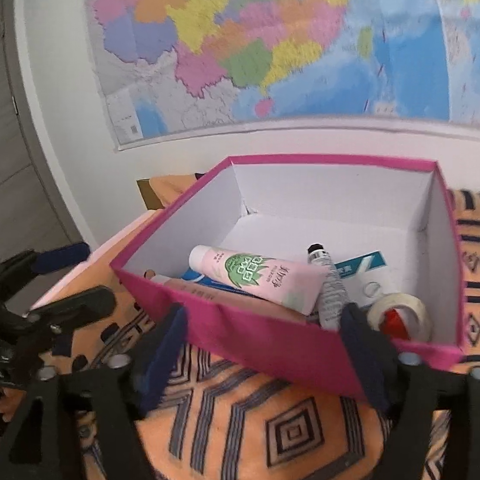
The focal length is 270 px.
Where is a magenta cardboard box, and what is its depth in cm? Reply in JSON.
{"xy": [262, 205], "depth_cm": 41.3}
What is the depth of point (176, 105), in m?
0.461
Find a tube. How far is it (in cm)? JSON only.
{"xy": [290, 284], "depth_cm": 23.6}
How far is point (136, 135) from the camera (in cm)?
57.8
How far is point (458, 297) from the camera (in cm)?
12.7
